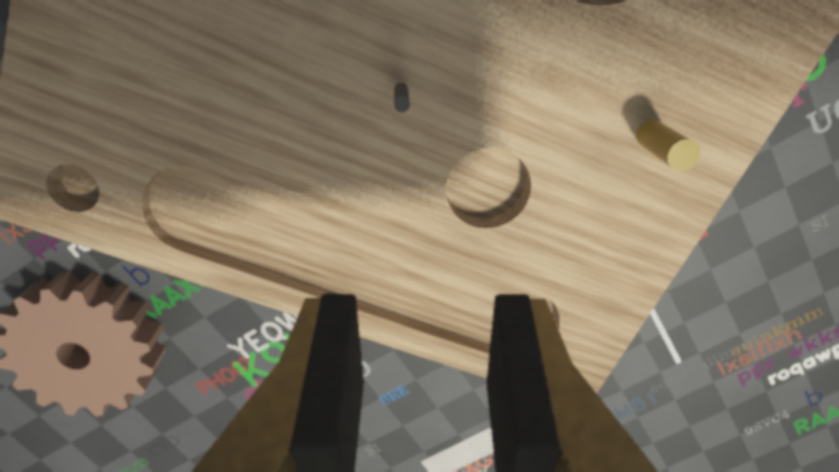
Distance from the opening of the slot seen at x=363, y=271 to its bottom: 0.2 inches
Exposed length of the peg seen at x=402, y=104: 0.8 inches
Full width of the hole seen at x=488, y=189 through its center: 1.0 inches
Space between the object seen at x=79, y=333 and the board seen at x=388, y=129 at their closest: 0.6 inches
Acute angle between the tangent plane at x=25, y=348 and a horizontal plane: 0°
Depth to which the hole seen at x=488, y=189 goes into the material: 0.3 inches
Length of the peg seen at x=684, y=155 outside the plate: 0.9 inches
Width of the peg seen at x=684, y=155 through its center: 0.3 inches
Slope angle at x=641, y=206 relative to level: 0°
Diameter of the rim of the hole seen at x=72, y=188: 0.6 inches
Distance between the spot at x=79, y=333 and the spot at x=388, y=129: 4.8 inches
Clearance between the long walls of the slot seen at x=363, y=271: 1.1 inches
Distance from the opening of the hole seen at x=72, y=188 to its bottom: 0.3 inches
